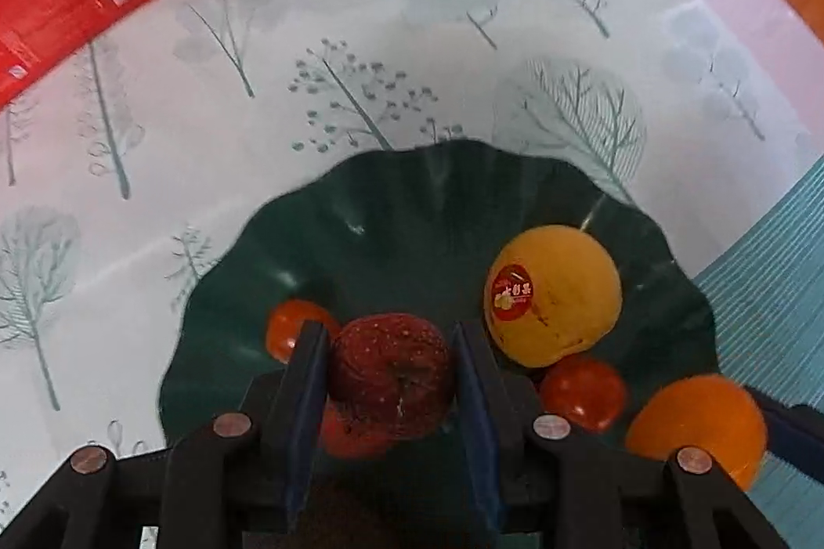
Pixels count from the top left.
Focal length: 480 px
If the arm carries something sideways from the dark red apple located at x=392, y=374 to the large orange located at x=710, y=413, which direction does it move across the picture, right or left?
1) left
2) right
2
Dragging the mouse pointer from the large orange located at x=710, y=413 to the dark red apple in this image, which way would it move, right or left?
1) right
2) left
2
